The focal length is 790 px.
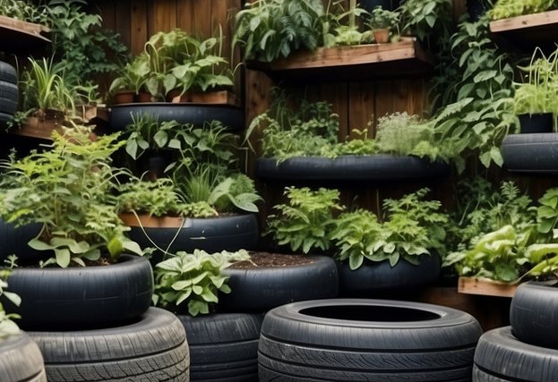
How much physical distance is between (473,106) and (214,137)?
4.74ft

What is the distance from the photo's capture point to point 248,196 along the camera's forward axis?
4.33 m

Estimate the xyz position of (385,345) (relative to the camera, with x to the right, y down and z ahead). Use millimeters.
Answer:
(380, 553, 2907)

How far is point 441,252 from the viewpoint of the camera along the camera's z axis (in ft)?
13.7

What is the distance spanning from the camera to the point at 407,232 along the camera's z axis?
13.2 feet

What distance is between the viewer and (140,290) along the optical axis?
9.72ft

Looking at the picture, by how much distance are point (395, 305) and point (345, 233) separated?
69cm

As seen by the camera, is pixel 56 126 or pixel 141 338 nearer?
pixel 141 338

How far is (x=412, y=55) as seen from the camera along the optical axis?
4.20m

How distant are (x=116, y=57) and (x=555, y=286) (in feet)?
10.7

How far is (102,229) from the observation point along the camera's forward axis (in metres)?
3.13

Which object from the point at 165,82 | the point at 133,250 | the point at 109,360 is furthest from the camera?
the point at 165,82

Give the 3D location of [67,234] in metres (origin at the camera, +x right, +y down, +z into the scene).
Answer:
(-0.84, 0.17, 3.11)

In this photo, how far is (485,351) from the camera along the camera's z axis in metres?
2.85

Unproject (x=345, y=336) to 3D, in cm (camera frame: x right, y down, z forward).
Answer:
(24, 53, 293)

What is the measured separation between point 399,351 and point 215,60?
2.31 m

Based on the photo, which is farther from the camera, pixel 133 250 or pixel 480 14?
pixel 480 14

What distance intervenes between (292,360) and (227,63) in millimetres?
2385

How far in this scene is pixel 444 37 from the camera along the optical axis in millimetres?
4452

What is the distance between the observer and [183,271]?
3.47m

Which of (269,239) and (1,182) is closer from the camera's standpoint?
(1,182)

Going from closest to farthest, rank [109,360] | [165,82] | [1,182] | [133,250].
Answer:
[109,360] → [133,250] → [1,182] → [165,82]

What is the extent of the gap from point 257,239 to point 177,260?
0.89m
